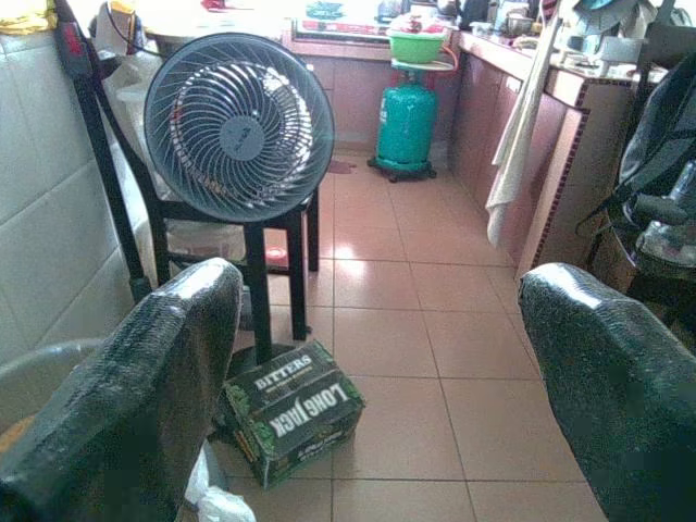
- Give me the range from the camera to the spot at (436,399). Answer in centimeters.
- approx. 102.9 cm
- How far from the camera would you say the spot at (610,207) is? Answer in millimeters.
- approx. 1070 mm
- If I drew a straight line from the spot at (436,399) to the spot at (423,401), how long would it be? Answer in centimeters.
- approx. 3.2 cm
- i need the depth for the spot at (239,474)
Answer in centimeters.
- approx. 86.2 cm
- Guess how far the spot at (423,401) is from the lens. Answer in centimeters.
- approx. 102.5 cm
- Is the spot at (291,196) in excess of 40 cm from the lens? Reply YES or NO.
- YES
